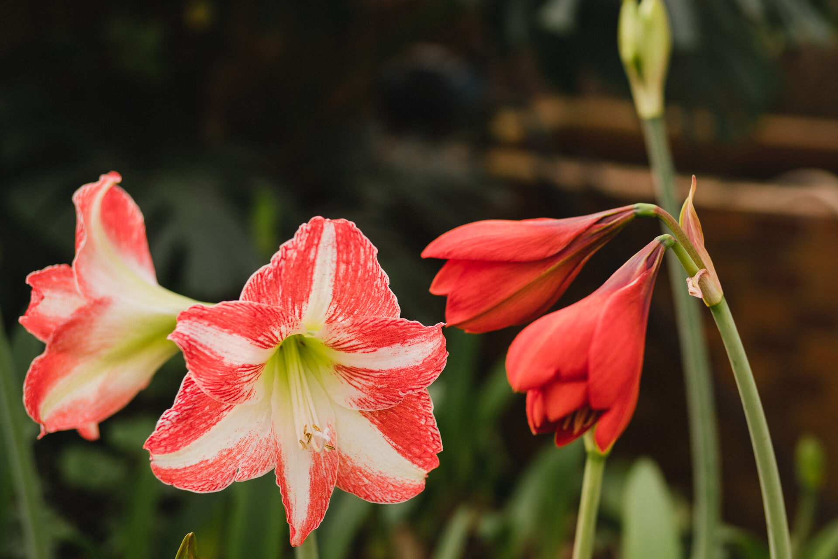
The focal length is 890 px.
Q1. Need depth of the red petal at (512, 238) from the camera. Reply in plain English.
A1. From the lens, the red petal at (512, 238) is about 42.8 centimeters away.

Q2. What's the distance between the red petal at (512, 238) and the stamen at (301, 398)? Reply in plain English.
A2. From the red petal at (512, 238) to the stamen at (301, 398) it is 14.6 centimeters.

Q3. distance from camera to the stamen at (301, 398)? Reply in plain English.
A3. Seen from the camera, the stamen at (301, 398) lies at a depth of 48.2 centimeters.

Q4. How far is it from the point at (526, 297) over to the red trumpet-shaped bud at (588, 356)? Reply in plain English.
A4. In the real scene, the point at (526, 297) and the red trumpet-shaped bud at (588, 356) are separated by 5.7 centimeters, point to point.

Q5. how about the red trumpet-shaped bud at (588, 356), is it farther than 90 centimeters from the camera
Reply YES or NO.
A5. NO.

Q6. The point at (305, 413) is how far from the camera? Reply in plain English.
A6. By my estimate, the point at (305, 413) is 47.6 centimeters from the camera.

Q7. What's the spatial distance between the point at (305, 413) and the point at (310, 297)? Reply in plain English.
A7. Measured in 3D, the distance from the point at (305, 413) to the point at (310, 297) is 7.0 centimeters.

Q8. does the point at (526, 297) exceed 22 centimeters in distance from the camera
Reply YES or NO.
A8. YES.

